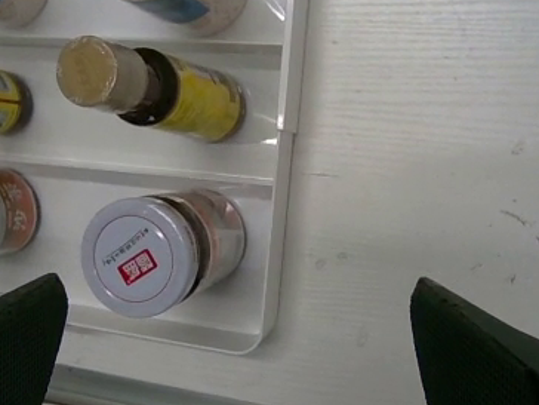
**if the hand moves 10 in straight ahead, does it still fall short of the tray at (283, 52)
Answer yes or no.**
No.

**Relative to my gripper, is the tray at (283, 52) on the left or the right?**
Right, that's it.

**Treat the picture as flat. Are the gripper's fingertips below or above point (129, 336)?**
In the picture, the gripper's fingertips are above point (129, 336).

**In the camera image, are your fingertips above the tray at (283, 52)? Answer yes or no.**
No.

